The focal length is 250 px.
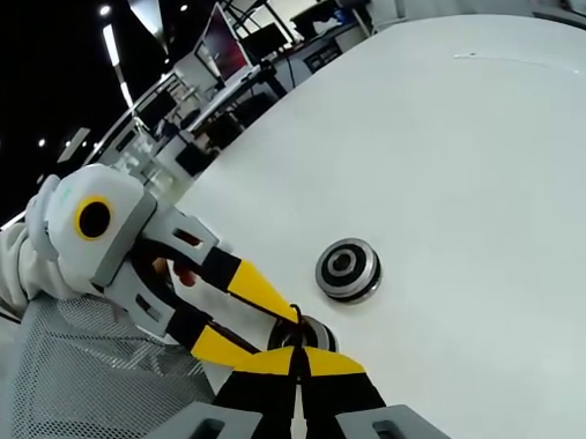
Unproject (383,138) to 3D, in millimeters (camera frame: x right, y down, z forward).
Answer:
(99, -91, 248)

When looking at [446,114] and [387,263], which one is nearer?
[387,263]

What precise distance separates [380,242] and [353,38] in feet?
7.796

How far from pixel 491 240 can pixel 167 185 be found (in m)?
4.129

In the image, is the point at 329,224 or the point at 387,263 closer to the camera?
the point at 387,263

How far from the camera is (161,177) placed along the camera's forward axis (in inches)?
143.24

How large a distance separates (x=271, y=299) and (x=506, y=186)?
184mm

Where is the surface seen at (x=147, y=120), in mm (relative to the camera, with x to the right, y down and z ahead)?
(-1932, -1319, 2636)

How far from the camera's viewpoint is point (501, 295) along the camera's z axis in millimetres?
94

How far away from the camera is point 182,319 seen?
0.417ft

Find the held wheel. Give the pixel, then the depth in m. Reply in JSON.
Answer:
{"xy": [318, 334], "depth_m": 0.129}

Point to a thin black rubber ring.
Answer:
(295, 309)

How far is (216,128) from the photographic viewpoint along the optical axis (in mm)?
2915

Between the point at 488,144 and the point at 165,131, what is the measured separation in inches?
141.12

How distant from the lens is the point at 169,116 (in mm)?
2912

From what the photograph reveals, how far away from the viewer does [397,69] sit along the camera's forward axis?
1.195 feet

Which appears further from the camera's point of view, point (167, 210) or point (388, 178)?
point (388, 178)

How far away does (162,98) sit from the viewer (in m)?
2.652

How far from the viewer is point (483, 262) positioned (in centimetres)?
11.3
